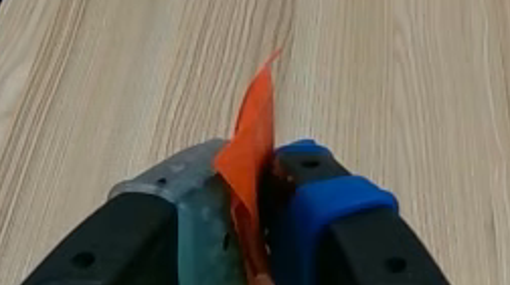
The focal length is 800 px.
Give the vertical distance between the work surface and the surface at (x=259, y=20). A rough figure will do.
around 0 cm
